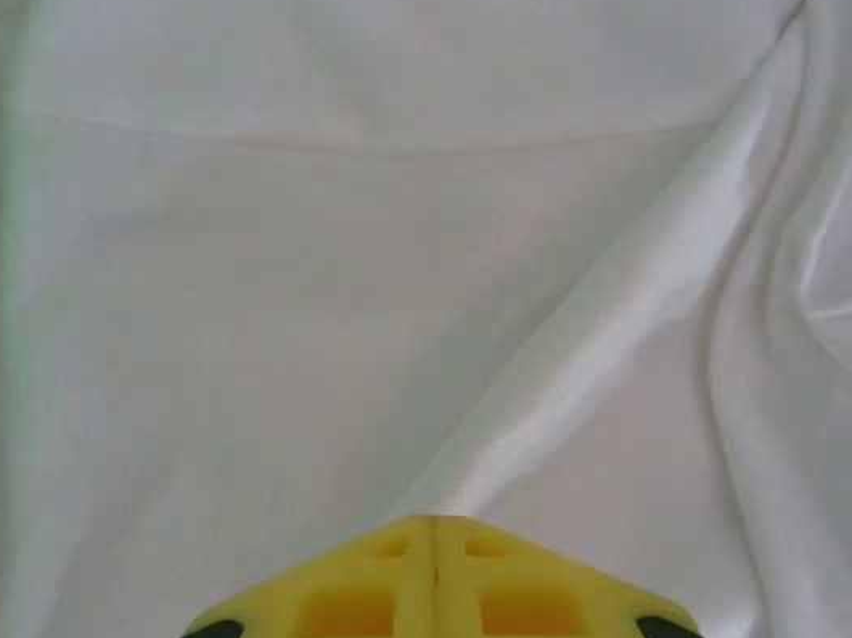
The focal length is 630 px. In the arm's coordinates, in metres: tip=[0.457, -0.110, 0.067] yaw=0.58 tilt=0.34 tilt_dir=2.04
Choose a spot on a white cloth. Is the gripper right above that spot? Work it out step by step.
White cloth: pixel (410, 246)
Spot straight below the gripper: (426, 447)
Error right in the image ≈ -0.003 m
Error up in the image ≈ 0.045 m
Image right, in the arm's axes = (cos(yaw), sin(yaw)) = (cos(0.58), sin(0.58)) = (0.836, 0.548)
Image up, in the arm's axes = (-sin(yaw), cos(yaw)) = (-0.548, 0.836)
Move = error right × image right + error up × image up = -0.003 × (0.836, 0.548) + 0.045 × (-0.548, 0.836) = (-0.027, 0.036) m
New position = tip + move = (0.457, -0.110) + (-0.027, 0.036) = (0.430, -0.074) m
Length of the move = √((-0.027)² + 0.036²) = 0.045 m
Lined up (within 0.02 m)? 0.045 ≥ 0.02, so no
